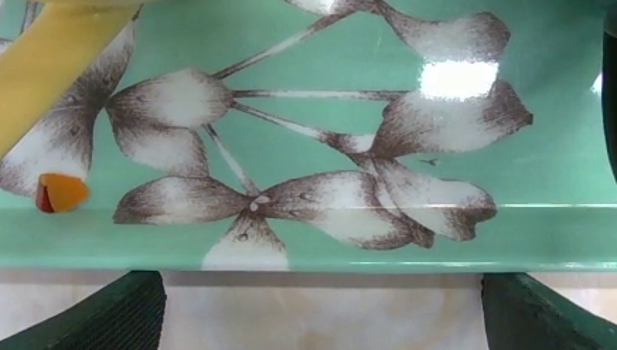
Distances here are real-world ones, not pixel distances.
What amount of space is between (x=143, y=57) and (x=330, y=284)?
0.235ft

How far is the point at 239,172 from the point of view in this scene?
149 millimetres

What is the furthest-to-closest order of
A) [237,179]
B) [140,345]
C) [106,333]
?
[237,179], [140,345], [106,333]

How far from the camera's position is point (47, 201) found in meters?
0.154

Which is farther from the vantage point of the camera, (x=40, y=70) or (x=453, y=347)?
(x=453, y=347)

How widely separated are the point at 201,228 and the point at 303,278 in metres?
0.028

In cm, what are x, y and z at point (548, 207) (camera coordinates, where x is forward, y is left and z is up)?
(14.5, -5.8, -0.8)

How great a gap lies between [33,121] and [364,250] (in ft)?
0.254

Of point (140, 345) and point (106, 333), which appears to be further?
point (140, 345)

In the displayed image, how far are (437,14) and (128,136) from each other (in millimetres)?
79

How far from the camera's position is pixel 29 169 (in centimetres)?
15.4

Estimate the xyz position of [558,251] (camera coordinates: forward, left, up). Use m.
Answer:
(0.142, -0.059, -0.018)

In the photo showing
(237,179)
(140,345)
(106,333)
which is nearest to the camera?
(106,333)

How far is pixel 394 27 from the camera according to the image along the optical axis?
14.3 centimetres

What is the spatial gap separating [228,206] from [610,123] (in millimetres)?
87

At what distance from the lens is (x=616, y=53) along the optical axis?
127 millimetres

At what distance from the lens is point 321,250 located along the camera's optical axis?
14.7cm

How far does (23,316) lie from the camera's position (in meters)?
0.161

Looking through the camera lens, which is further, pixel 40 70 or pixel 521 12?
pixel 521 12

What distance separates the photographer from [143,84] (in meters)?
0.149

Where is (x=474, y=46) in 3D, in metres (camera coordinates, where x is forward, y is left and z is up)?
(0.142, -0.039, 0.030)

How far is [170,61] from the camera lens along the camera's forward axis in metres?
0.149

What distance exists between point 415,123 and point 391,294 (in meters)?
0.043
